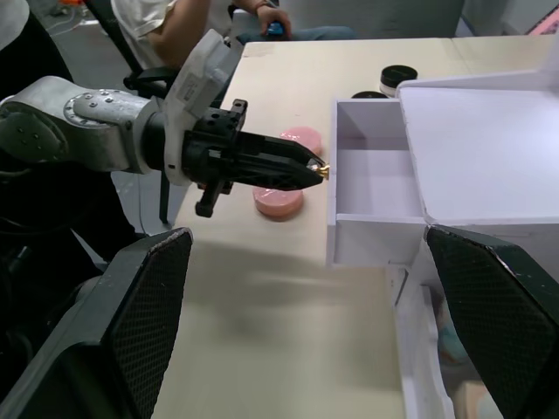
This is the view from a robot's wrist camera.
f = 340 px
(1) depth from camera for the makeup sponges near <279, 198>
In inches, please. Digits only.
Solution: 14
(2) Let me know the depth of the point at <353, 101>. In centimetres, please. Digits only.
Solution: 30
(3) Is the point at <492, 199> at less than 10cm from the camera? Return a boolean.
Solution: False
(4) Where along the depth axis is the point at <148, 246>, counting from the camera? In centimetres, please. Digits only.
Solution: 8
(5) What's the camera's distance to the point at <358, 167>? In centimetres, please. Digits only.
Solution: 30
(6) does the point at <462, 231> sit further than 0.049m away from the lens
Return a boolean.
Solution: True
